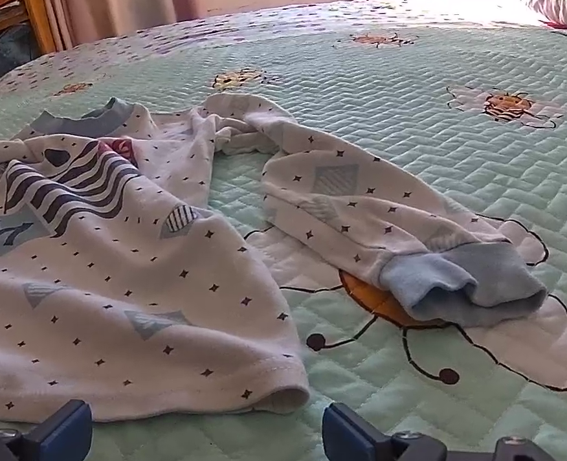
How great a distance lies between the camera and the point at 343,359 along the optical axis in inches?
7.73

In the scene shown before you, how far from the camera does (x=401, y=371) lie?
7.36 inches

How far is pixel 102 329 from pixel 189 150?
0.629 ft

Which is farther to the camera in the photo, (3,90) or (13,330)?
(3,90)

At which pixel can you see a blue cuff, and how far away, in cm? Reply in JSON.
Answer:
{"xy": [467, 280], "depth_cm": 20.4}

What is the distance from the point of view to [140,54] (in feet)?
3.680

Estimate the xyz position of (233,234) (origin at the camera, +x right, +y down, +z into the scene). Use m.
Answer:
(-0.025, 0.002, 0.245)

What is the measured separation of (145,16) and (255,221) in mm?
2409

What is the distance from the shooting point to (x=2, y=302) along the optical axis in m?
0.247

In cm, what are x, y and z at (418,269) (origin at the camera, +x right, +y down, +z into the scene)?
(6.1, 1.6, 21.1)

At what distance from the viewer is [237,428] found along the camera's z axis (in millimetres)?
171

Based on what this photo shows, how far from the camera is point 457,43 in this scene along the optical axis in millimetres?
753

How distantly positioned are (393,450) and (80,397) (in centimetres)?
14.2

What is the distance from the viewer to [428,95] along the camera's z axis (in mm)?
497

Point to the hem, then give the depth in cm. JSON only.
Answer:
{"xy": [208, 397], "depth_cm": 17.8}

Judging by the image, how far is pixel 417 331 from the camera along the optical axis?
20.5 cm

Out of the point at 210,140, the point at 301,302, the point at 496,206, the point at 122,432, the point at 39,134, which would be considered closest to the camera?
the point at 122,432

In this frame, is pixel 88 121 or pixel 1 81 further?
pixel 1 81

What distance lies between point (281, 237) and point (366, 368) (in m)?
0.104

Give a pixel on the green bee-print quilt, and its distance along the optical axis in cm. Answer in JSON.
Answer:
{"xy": [564, 183], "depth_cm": 29.8}
